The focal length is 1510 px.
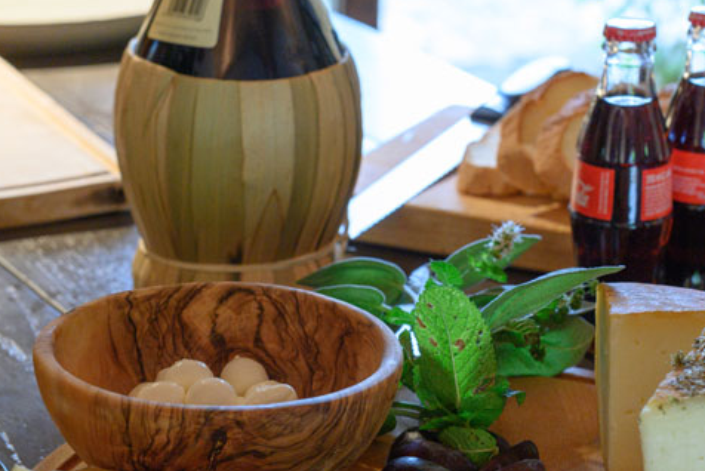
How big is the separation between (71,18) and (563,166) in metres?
0.80

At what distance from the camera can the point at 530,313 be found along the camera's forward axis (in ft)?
3.45

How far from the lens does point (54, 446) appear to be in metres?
1.04

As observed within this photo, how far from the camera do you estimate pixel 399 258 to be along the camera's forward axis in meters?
1.40

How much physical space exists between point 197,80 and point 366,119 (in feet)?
2.06

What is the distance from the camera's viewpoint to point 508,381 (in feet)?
3.56

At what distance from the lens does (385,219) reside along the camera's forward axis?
1.40 m

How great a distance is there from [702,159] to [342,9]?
2.28 m

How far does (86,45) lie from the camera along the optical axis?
194cm

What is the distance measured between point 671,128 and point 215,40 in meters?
0.36

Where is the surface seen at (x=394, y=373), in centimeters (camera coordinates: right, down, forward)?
(2, 8, 87)

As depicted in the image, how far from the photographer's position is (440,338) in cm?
95

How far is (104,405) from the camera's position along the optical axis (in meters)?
0.82

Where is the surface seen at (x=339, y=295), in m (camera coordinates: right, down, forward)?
(-0.01, 0.04, 1.05)

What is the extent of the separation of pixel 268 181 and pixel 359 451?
0.31 meters

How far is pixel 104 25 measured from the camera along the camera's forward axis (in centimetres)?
191

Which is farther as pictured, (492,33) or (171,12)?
(492,33)

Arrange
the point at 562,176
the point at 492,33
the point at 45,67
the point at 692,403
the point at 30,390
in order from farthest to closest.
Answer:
the point at 492,33 > the point at 45,67 > the point at 562,176 > the point at 30,390 > the point at 692,403

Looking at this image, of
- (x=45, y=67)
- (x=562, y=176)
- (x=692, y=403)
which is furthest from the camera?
(x=45, y=67)

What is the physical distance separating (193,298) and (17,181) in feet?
1.81

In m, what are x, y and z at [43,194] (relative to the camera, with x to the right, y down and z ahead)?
(-0.30, -0.04, 1.44)

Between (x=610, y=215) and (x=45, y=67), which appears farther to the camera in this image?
(x=45, y=67)

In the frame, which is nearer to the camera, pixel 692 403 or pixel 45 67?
pixel 692 403
